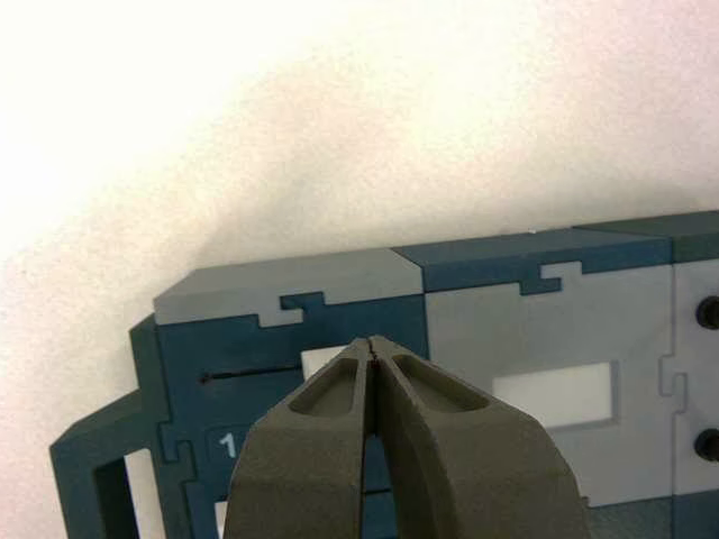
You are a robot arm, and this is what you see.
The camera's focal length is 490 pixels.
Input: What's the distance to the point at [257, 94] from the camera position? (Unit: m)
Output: 0.247 m
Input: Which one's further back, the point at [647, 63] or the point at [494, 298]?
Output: the point at [647, 63]
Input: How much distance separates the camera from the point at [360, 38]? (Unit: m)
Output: 0.250 m
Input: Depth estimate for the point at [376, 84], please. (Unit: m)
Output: 0.254 m
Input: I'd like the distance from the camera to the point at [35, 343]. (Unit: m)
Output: 0.251 m
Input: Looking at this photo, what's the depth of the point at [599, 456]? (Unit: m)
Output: 0.201 m
